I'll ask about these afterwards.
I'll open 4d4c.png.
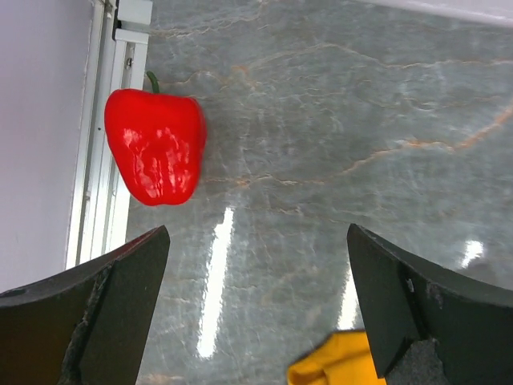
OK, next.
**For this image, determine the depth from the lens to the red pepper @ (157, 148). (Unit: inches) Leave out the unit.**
8.9

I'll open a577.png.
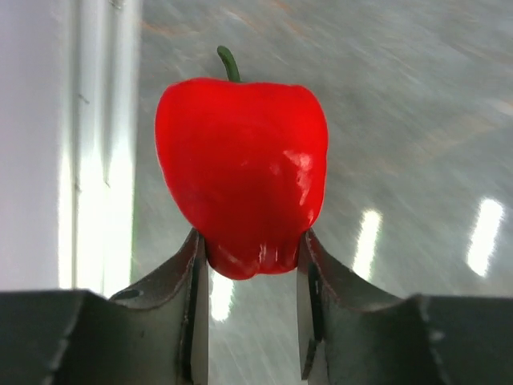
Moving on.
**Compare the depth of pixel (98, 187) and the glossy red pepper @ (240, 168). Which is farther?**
pixel (98, 187)

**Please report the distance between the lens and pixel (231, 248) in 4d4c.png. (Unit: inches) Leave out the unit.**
11.6

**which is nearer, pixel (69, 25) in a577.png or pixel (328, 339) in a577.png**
pixel (328, 339) in a577.png

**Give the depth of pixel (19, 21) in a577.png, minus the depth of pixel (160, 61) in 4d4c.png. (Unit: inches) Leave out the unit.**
-3.3

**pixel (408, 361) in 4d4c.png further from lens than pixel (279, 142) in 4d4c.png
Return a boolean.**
false

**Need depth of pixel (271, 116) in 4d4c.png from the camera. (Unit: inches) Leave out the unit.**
11.2

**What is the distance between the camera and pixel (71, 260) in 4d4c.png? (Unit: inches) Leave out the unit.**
12.3

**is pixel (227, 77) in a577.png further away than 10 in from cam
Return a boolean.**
false

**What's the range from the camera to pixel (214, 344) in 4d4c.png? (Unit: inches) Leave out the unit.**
11.9

